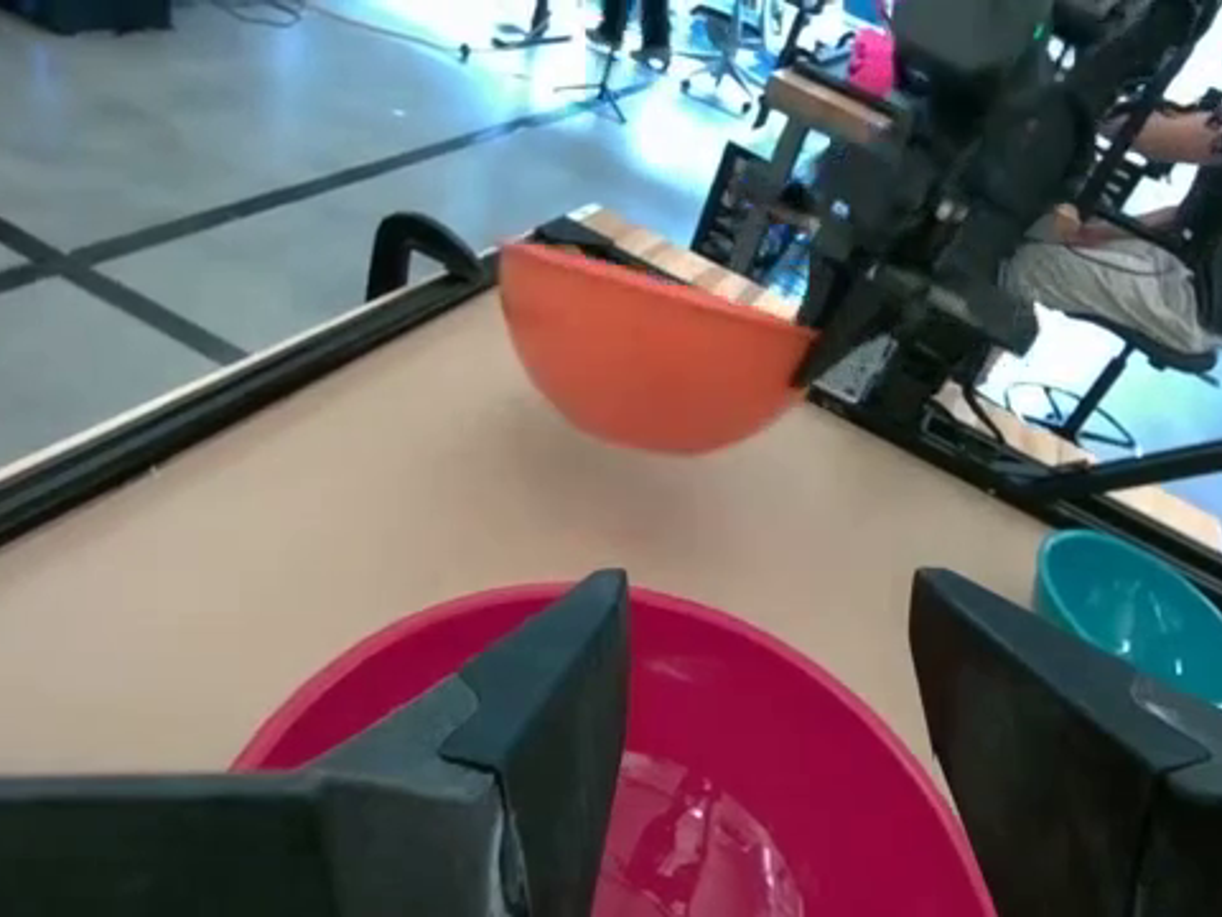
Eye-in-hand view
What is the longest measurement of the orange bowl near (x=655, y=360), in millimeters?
175 mm
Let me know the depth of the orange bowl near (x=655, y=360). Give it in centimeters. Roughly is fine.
45 cm
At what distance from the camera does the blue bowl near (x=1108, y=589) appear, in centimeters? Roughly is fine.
63 cm
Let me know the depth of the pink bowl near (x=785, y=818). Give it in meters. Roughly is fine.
0.36 m
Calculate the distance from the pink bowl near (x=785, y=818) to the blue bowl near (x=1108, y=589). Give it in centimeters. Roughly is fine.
39 cm
